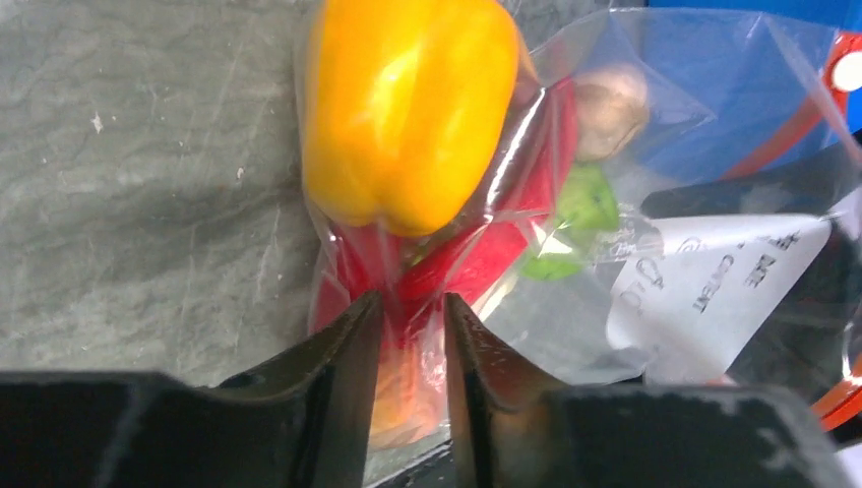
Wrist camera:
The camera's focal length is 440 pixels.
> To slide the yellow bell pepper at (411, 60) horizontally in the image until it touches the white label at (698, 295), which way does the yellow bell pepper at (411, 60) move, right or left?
right
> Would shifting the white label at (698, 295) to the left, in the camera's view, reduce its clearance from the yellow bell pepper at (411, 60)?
yes
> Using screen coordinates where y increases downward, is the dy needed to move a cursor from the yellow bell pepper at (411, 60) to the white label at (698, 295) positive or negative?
positive
